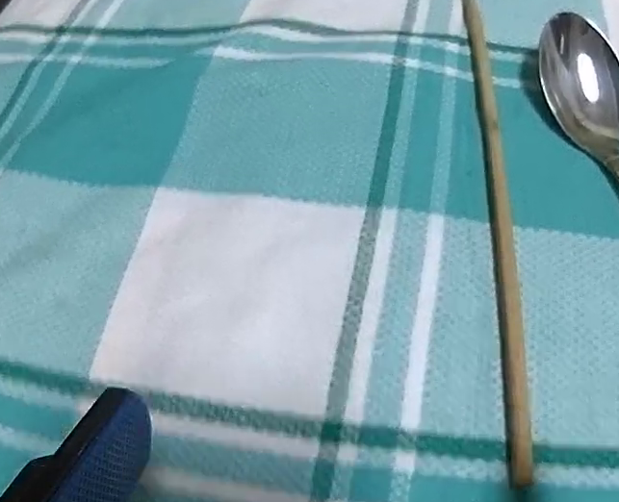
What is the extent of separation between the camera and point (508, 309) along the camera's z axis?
17.7 centimetres

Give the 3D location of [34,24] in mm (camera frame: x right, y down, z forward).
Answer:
(-155, -120, 285)

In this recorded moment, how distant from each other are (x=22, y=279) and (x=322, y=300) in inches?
4.35

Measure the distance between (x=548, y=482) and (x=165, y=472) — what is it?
109 mm

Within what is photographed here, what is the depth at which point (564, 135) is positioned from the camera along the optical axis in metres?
0.21

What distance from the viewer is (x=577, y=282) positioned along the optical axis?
18.2 centimetres

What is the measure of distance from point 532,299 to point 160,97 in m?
0.17

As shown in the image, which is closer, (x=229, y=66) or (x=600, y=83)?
(x=600, y=83)

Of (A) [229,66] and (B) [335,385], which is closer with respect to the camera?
(B) [335,385]

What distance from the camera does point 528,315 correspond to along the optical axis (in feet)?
0.58

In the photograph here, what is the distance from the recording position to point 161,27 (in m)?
0.27

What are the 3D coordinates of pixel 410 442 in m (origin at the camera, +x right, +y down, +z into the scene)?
(0.027, 0.054, 0.160)

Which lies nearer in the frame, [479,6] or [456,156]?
[456,156]

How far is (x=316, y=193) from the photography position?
0.21 m

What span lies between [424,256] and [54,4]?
252 millimetres

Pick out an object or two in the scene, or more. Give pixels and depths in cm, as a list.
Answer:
- large spoon [581,80]: 20.5 cm
- teal checked tablecloth [227,127]: 22.9 cm
- lone chopstick [501,244]: 19.0 cm

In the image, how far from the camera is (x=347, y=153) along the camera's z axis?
8.55 inches

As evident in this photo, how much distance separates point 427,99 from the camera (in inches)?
9.02
